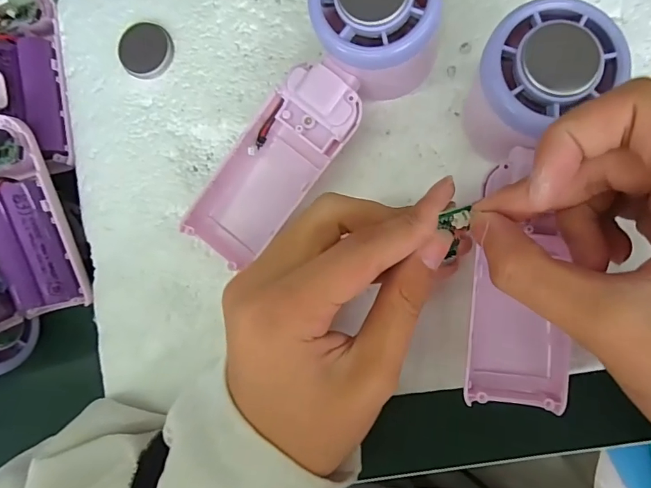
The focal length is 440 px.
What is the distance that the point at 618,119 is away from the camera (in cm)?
11.7

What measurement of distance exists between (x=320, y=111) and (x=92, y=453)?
0.19m

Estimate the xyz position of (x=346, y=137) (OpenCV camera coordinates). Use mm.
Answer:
(11, -51, 209)

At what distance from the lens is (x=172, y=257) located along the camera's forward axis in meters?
0.25

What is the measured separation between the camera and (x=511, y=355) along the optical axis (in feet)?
0.63

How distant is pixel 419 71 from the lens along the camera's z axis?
227 millimetres

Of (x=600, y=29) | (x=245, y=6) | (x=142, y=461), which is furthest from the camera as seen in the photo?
(x=245, y=6)

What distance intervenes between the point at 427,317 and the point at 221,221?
4.58 inches

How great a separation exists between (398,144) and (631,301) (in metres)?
0.14

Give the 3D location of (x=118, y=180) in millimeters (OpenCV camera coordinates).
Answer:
(-113, -35, 258)

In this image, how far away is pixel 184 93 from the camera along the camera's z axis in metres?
0.25

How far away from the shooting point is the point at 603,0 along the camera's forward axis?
20.7 centimetres

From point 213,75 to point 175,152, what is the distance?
0.05 metres

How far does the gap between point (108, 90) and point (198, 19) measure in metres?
0.06

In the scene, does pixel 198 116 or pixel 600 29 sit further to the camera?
pixel 198 116

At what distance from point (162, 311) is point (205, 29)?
15.7 cm

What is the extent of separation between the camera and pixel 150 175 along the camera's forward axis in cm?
25.4

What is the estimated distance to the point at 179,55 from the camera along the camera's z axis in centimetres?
25.3

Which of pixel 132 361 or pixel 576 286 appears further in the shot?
pixel 132 361

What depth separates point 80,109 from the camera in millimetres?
264

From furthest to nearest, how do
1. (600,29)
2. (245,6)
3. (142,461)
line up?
1. (245,6)
2. (142,461)
3. (600,29)

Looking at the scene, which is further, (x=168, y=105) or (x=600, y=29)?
(x=168, y=105)

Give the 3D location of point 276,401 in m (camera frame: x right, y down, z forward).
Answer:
(-0.017, 0.057, 0.163)
